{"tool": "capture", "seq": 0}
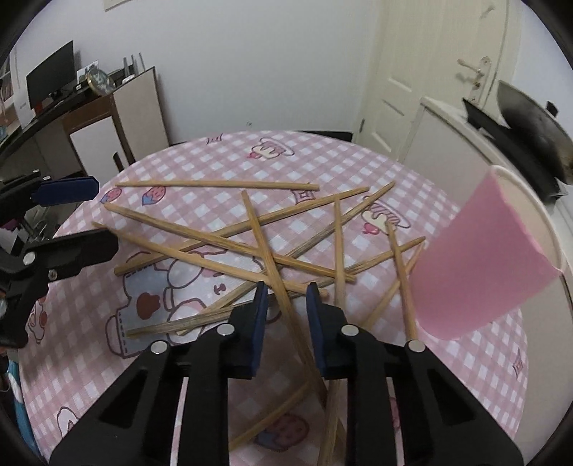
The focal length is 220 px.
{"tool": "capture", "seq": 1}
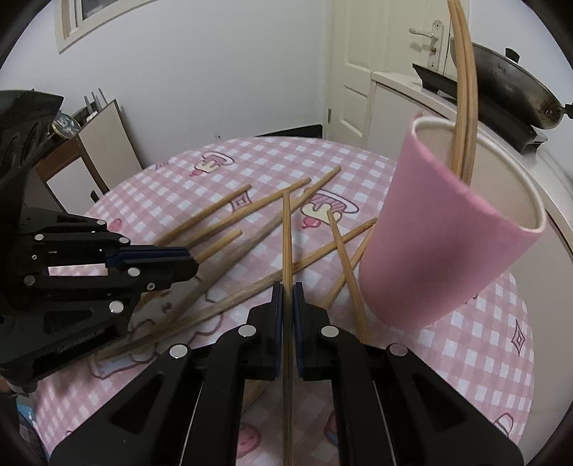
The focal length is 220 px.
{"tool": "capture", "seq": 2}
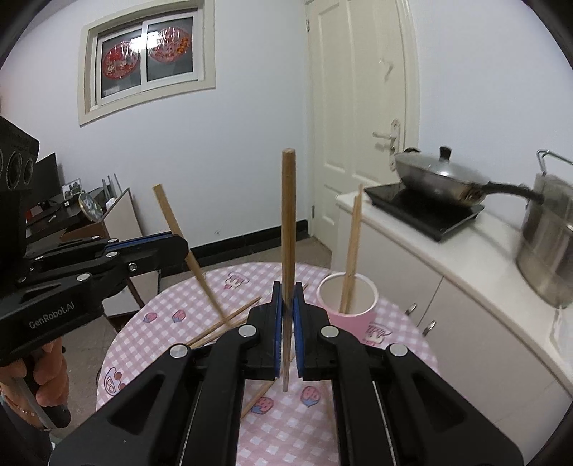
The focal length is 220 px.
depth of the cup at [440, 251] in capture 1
The depth is 69 mm.
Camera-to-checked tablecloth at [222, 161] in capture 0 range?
Roughly 235 mm from the viewpoint.
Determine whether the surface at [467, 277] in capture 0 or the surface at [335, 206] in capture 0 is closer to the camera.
It's the surface at [467, 277] in capture 0.
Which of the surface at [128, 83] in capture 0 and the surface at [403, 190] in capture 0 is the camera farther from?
The surface at [128, 83] in capture 0, by depth.
